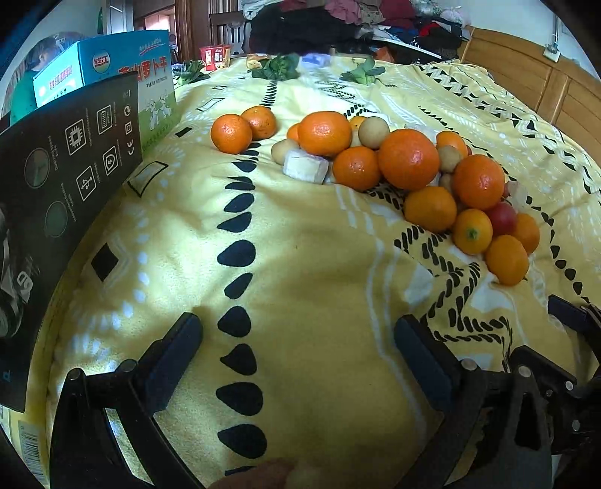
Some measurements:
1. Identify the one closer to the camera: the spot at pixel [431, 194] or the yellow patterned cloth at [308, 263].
the yellow patterned cloth at [308, 263]
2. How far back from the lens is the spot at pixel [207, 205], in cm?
about 13 cm
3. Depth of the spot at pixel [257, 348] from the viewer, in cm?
about 8 cm
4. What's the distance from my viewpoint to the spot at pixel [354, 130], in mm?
about 162 mm
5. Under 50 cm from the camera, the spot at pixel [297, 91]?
yep
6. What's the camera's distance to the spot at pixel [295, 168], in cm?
about 16 cm
